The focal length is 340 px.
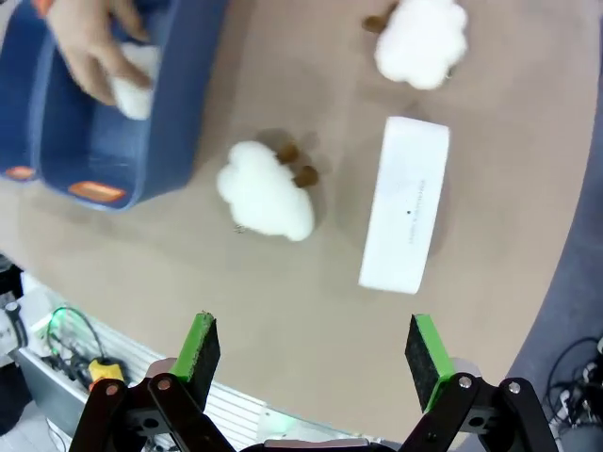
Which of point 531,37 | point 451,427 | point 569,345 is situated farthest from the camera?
point 569,345

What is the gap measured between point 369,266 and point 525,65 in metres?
0.244

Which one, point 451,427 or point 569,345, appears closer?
point 451,427

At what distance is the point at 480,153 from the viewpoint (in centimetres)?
27.9

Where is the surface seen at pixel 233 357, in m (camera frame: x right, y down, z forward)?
(-0.088, 0.158, 0.409)

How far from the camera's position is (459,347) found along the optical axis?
322mm

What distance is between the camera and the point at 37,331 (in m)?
0.683

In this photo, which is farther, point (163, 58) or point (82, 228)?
point (82, 228)

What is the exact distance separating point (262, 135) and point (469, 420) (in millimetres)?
308

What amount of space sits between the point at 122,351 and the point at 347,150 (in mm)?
708

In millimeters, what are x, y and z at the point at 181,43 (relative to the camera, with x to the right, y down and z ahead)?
(-110, -173, 266)

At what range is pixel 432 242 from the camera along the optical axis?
310mm

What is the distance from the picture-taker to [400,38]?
0.806 ft

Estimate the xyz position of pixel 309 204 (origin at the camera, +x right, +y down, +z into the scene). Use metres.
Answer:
(0.007, -0.026, 0.312)

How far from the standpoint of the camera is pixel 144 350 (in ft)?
2.210

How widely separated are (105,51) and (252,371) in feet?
1.291

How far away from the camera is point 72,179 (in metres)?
0.353

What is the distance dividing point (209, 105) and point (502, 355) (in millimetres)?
420

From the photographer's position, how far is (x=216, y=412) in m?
0.653

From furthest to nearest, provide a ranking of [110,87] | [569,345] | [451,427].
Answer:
1. [569,345]
2. [110,87]
3. [451,427]

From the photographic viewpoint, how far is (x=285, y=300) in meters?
0.367

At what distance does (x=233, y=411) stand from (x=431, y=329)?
2.104ft
